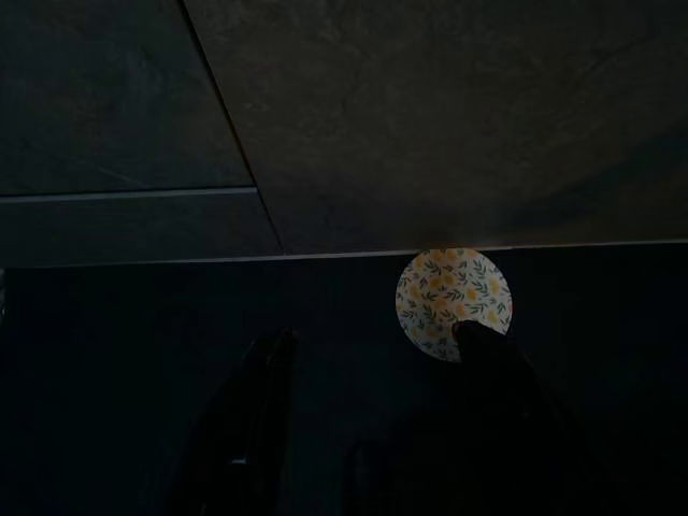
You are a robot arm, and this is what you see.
- Based on this photo, what's the distance between point [27, 318] and the floral mat at [454, 302]?
- About 0.698 m
- what is distance of point [27, 318] to the camera
- About 0.700 m
- In terms of distance from the camera, does point [33, 119] exceed the floral mat at [454, 302]? (yes/no)
- No
- Of point [419, 378] and point [237, 77], which has the smaller depth?
- Point [237, 77]
